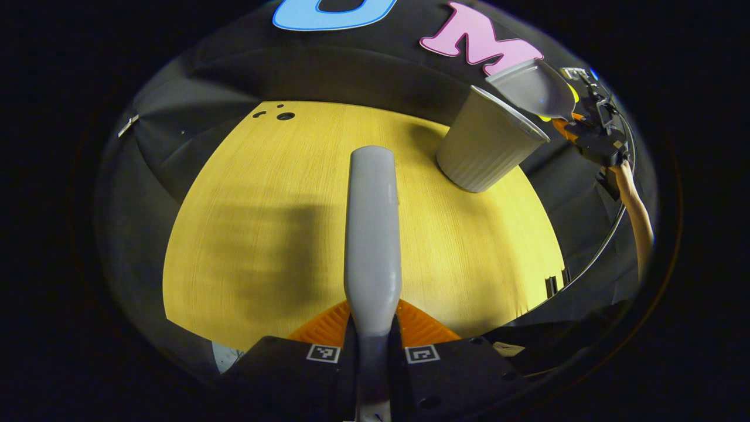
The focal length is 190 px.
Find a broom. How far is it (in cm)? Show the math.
Location: (372, 228)
Edges: (344, 283), (401, 283)
Apparent size = 401 - 344 = 57 px
Physical size: about 3.3 cm
Depth = focal length * physical size / apparent size = 190 * 3.3 / 57 = 11.0 cm
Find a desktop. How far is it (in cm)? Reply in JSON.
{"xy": [263, 176], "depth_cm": 34.8}
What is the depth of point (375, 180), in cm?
12.5
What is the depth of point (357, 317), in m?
0.095
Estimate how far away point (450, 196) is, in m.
0.438
